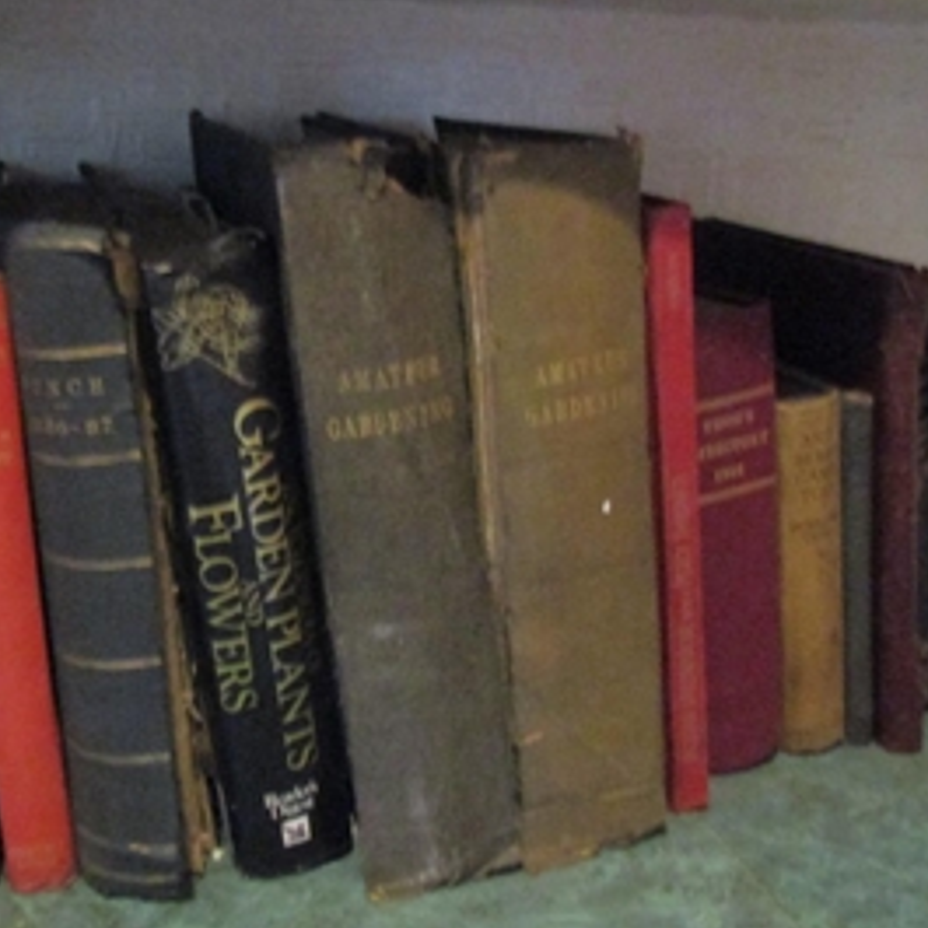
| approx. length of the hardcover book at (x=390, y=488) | 31 cm |
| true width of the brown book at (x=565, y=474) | 7 cm |
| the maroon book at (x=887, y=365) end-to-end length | 25 cm |
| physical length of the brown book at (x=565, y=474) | 30 cm |
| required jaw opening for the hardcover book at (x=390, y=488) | 7 cm |
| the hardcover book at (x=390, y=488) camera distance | 56 cm |
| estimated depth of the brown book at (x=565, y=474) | 58 cm |
